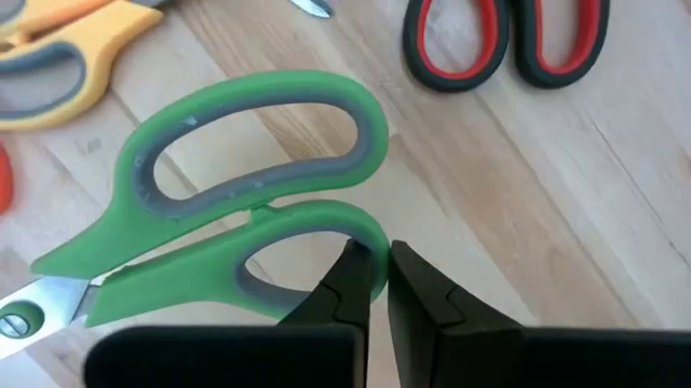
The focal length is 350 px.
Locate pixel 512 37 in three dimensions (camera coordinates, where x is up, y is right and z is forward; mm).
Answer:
(63, 66, 137)

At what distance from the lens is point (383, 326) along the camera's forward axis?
17.2cm

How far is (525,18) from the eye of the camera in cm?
13.1

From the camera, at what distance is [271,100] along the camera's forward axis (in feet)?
0.279

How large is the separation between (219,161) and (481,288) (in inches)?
5.31

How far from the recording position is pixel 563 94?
0.143 metres

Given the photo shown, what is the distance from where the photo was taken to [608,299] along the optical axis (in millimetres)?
164

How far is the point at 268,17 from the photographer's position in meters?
0.144

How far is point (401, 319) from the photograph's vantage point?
80mm

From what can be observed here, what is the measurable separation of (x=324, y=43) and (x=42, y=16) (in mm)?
115

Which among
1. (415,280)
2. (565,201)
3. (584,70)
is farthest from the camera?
(565,201)

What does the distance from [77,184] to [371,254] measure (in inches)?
6.04

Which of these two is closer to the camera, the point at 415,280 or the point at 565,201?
the point at 415,280

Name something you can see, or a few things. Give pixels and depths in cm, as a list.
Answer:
- green scissors [233,194]: 9.3 cm

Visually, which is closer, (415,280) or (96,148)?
(415,280)

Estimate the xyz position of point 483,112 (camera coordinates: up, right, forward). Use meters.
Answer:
(0.035, 0.058, 0.147)

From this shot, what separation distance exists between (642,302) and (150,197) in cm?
20.9

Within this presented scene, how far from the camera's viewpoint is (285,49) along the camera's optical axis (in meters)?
0.147
